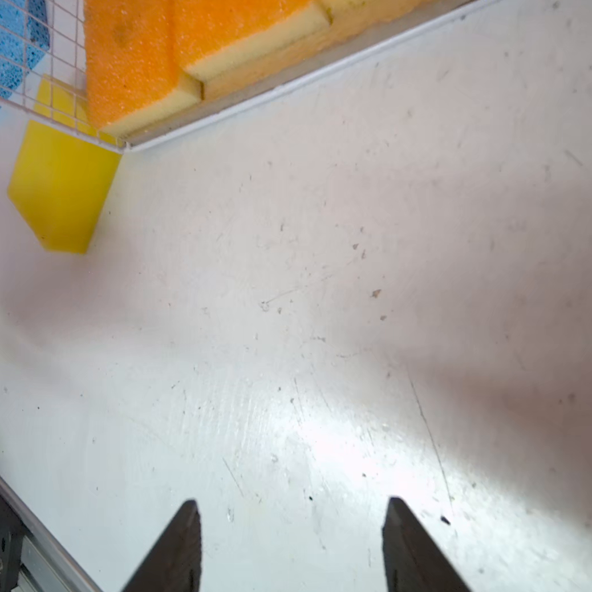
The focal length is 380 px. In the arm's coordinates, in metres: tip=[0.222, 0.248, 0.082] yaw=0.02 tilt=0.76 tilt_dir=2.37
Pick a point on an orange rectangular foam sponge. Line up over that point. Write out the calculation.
Orange rectangular foam sponge: at (248, 7)
Where the gripper would land: (380, 443)
Gap right in the image ≈ -0.038 m
Gap up in the image ≈ 0.161 m
Image right, in the arm's axes = (cos(yaw), sin(yaw)) = (cos(0.02), sin(0.02)) = (1.000, 0.020)
Image up, in the arm's axes = (-sin(yaw), cos(yaw)) = (-0.020, 1.000)
Move = gap right × image right + gap up × image up = -0.038 × (1.000, 0.020) + 0.161 × (-0.020, 1.000) = (-0.041, 0.160) m
New position = tip + move = (0.222, 0.248) + (-0.041, 0.160) = (0.181, 0.408) m
Length of the move = √((-0.041)² + 0.160²) = 0.165 m
Lined up to begin with (within 0.02 m)? 0.165 ≥ 0.02, so no
